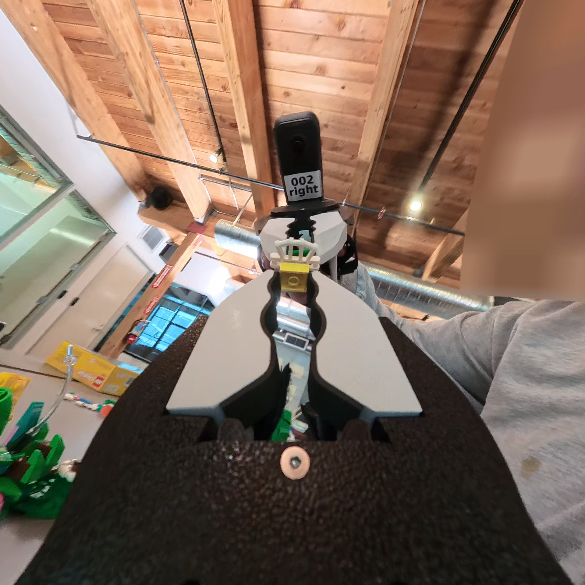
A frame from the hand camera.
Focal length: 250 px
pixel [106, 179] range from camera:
3.8 metres.
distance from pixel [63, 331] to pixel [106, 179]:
2.5 metres.
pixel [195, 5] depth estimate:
2.1 metres.
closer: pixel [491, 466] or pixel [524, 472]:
Pixel [491, 466].
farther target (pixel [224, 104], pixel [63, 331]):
Pixel [63, 331].
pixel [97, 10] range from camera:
2.1 metres.
